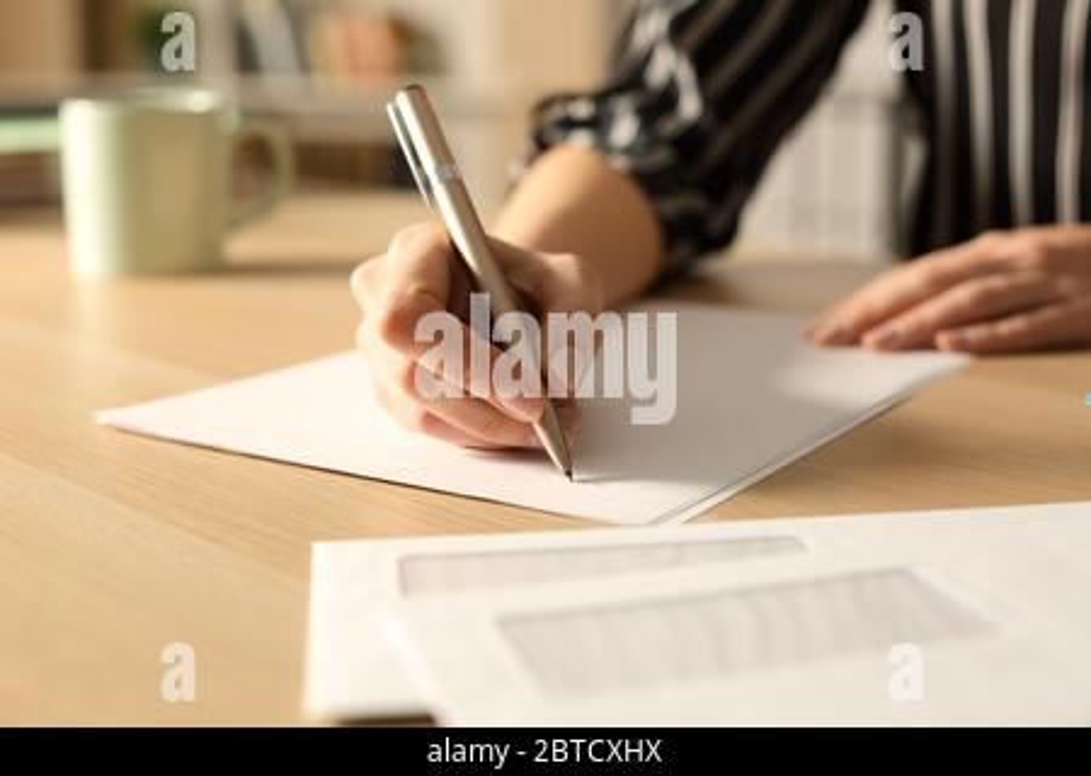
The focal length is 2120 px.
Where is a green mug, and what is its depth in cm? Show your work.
Position in the image: (158, 180)
Edges: (66, 204), (289, 146)
Size in pixels = √((289 - 66)² + (204 - 146)²) = 230 px
Real size ≈ 11.0 cm
Depth = focal length × real size / size in pixels = 2120 × 11.0 / 230 = 101.4 cm
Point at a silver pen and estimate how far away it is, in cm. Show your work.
Position in the image: (464, 226)
Edges: (401, 90), (570, 478)
Size in pixels = √((570 - 401)² + (478 - 90)²) = 423 px
Real size ≈ 13.8 cm
Depth = focal length × real size / size in pixels = 2120 × 13.8 / 423 = 69.2 cm
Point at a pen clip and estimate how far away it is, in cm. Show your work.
Position in the image: (410, 153)
Edges: (389, 103), (432, 207)
Size in pixels = √((432 - 389)² + (207 - 103)²) = 113 px
Real size ≈ 3.8 cm
Depth = focal length × real size / size in pixels = 2120 × 3.8 / 113 = 71.3 cm
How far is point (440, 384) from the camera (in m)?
0.674
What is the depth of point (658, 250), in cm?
99.3
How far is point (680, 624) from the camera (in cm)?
54.5
